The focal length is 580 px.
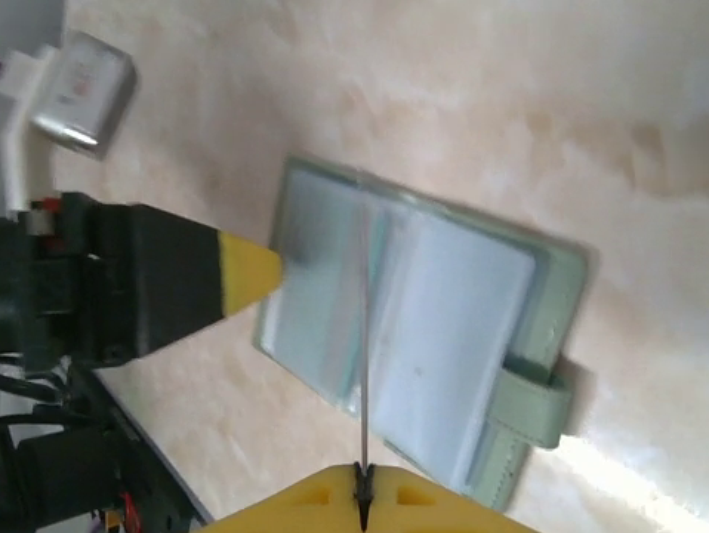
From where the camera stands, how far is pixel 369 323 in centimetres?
25.4

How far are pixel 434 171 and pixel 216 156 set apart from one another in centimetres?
15.8

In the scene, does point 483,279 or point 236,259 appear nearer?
point 483,279

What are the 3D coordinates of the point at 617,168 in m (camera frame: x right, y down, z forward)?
(0.083, -0.031, 0.182)

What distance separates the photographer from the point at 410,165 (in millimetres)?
241

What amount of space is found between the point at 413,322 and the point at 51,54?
17.9 cm

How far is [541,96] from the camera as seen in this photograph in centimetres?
19.9

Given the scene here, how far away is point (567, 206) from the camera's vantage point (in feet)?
0.637

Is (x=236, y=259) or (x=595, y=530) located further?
(x=236, y=259)

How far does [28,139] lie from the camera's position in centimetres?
23.3

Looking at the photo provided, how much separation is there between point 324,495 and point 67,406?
47.0 cm

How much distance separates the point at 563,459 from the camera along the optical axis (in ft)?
0.648

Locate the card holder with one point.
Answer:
[437, 316]

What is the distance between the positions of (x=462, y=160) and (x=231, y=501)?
24.5 cm

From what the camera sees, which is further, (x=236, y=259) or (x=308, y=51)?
(x=308, y=51)

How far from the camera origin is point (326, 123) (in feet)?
0.903

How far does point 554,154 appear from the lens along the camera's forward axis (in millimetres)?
196

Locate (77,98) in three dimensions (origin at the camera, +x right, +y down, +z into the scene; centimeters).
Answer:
(-11.0, -6.7, 23.2)
